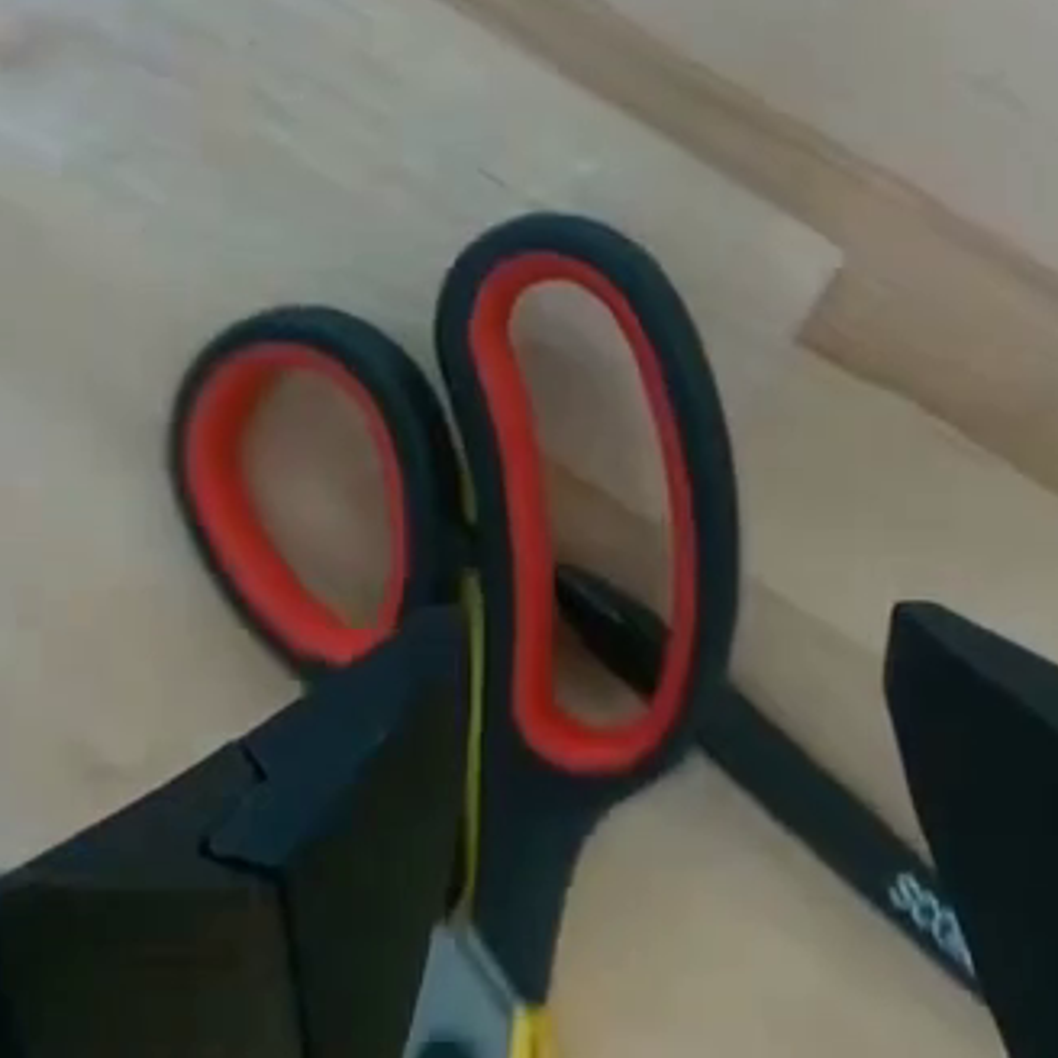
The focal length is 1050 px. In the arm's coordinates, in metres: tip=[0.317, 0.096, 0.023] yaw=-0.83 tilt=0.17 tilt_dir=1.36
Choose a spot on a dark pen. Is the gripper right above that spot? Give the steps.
Dark pen: pixel (804, 827)
Where the gripper would land: (707, 623)
Gap right in the picture ≈ 0.013 m
Gap up in the picture ≈ -0.029 m
Picture right, in the arm's axes = (cos(yaw), sin(yaw)) = (cos(-0.83), sin(-0.83)) = (0.675, -0.738)
Picture up, in the arm's axes = (-sin(yaw), cos(yaw)) = (0.738, 0.675)
Move = gap right × picture right + gap up × picture up = 0.013 × (0.675, -0.738) + (-0.029) × (0.738, 0.675) = (-0.013, -0.029) m
Goal = tip + move = (0.317, 0.096) + (-0.013, -0.029) = (0.304, 0.067) m
Length of the move = √((-0.013)² + (-0.029)²) = 0.032 m
Lined up (within 0.02 m)? 0.032 ≥ 0.02, so no
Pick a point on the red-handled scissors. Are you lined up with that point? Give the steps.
Red-handled scissors: pixel (511, 520)
Where the gripper would land: (707, 623)
Gap right in the picture ≈ -0.023 m
Gap up in the picture ≈ 0.012 m
Picture right, in the arm's axes = (cos(yaw), sin(yaw)) = (cos(-0.83), sin(-0.83)) = (0.675, -0.738)
Picture up, in the arm's axes = (-sin(yaw), cos(yaw)) = (0.738, 0.675)
Move = gap right × picture right + gap up × picture up = -0.023 × (0.675, -0.738) + 0.012 × (0.738, 0.675) = (-0.007, 0.025) m
Goal = tip + move = (0.317, 0.096) + (-0.007, 0.025) = (0.310, 0.121) m
Length of the move = √((-0.007)² + 0.025²) = 0.026 m
Lined up (within 0.02 m)? 0.026 ≥ 0.02, so no
